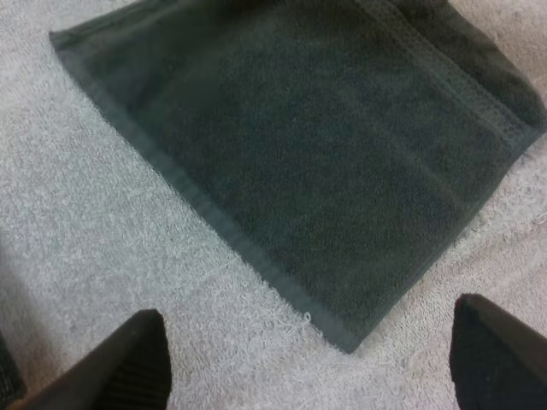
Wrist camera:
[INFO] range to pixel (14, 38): 0.315 metres.
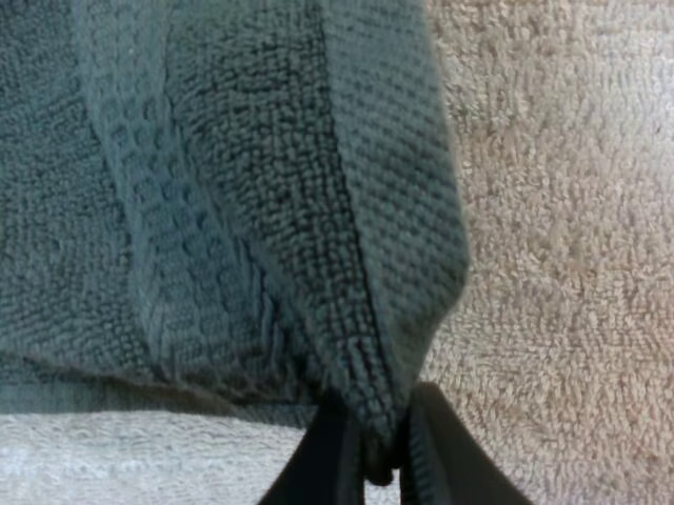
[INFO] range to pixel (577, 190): 0.159 metres.
